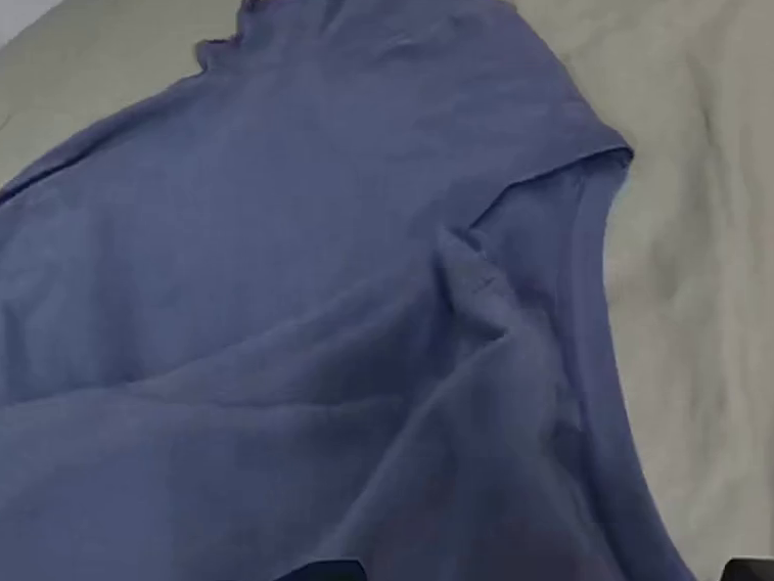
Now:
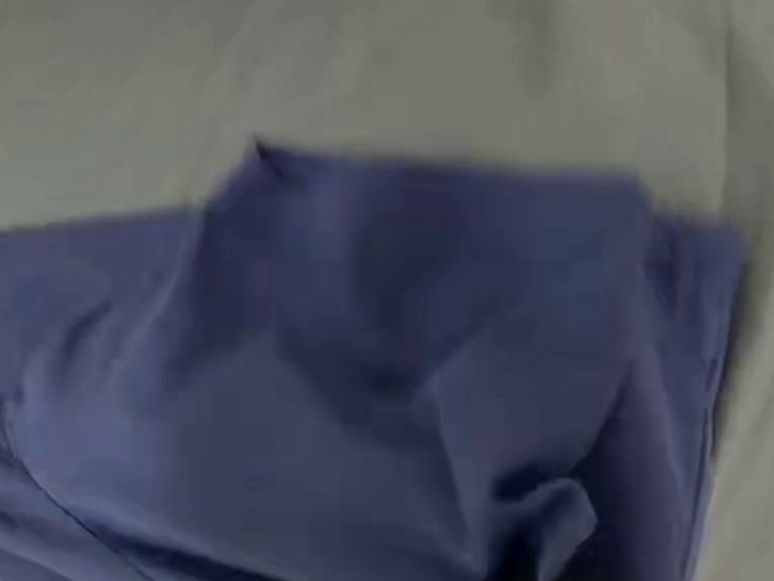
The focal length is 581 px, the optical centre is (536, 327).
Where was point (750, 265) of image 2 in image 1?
out of view
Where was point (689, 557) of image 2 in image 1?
out of view
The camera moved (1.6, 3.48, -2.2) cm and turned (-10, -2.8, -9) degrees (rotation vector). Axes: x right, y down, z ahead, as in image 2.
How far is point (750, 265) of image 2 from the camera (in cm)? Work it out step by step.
Same point in image 1: out of view, so can't triangulate
Estimated depth ≈ 19.2 cm
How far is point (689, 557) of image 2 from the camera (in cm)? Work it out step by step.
Same point in image 1: out of view, so can't triangulate
Estimated depth ≈ 15.7 cm
